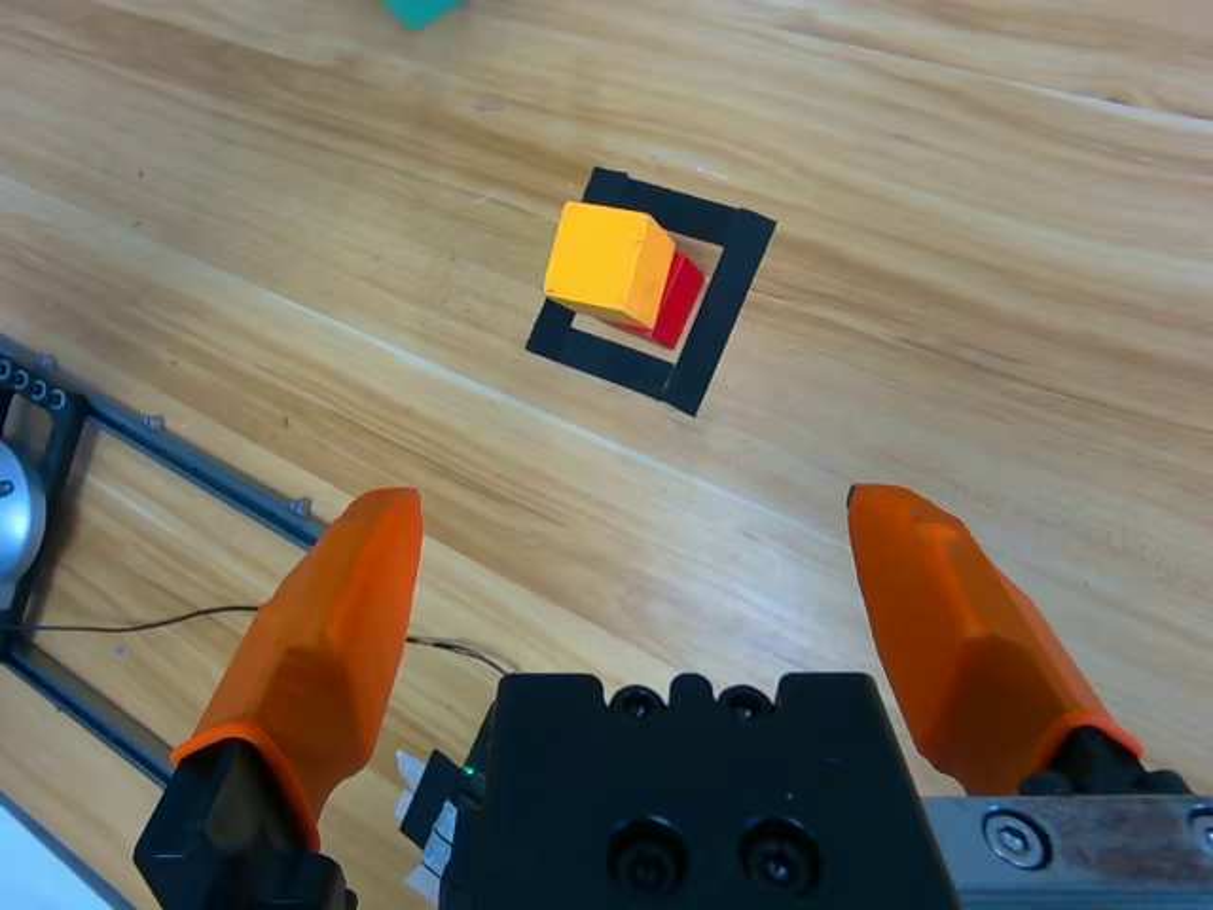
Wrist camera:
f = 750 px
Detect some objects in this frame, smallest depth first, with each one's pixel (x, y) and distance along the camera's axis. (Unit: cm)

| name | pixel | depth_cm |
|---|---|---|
| orange cube | [611, 264] | 30.3 |
| red cube | [685, 281] | 35.0 |
| black tape square | [743, 236] | 36.4 |
| black metal frame | [71, 404] | 49.3 |

